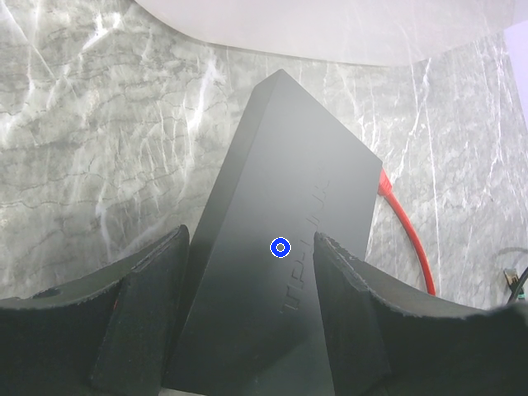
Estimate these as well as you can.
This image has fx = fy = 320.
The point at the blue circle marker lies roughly 0.7 inches from the fingertips.
